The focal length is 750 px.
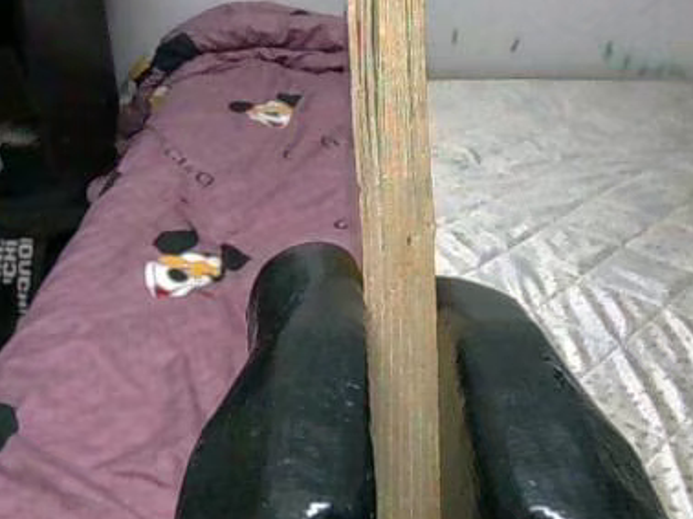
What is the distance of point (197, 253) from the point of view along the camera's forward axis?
0.860 m

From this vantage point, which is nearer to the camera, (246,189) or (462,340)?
(462,340)

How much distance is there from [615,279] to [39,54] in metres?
0.882

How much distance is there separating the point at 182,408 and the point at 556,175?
2.213 ft

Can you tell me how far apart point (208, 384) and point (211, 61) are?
0.860m

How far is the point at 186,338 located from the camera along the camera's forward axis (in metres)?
0.724

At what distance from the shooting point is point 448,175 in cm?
107.7

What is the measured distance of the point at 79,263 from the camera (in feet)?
2.803

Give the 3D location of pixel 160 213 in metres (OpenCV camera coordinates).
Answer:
(-0.236, -0.058, 0.940)

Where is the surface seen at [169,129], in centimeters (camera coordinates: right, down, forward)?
(-27.6, -20.3, 115.3)

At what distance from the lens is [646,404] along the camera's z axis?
66.7 centimetres

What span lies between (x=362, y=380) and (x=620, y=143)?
121.7 centimetres

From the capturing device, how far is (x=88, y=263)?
852mm

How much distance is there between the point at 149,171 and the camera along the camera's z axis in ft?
3.376

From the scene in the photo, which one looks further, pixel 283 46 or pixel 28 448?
pixel 283 46

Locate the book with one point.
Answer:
(391, 134)

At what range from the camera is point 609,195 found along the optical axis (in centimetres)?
102.6
